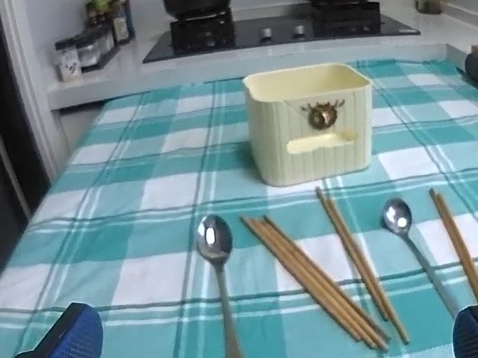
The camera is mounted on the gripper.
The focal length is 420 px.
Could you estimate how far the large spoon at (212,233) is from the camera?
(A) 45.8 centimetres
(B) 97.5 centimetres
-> (A)
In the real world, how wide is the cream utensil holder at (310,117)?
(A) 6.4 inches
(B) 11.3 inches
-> (A)
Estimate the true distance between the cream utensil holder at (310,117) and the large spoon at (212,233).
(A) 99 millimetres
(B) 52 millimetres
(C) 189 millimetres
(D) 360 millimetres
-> (C)
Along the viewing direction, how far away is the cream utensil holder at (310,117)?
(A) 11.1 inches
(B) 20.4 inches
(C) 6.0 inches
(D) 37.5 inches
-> (B)
